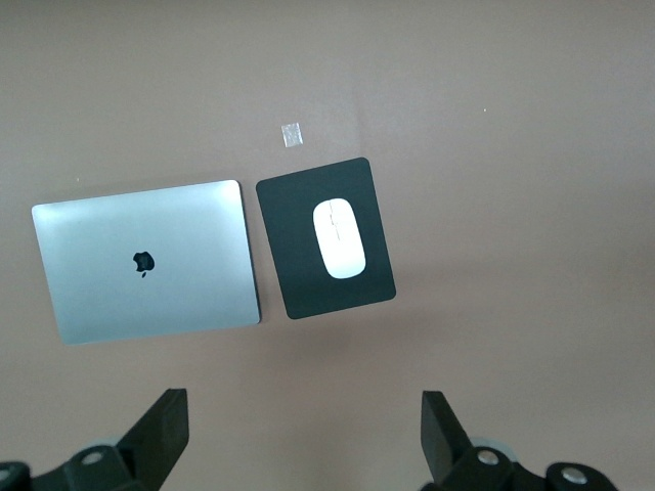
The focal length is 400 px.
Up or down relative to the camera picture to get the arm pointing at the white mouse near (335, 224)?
Up.
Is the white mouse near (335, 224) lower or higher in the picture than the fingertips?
Higher.
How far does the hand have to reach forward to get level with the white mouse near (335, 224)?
About 40.7 cm.
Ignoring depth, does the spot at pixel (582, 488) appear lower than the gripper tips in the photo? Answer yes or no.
Yes.
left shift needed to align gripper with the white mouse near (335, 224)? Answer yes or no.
No.
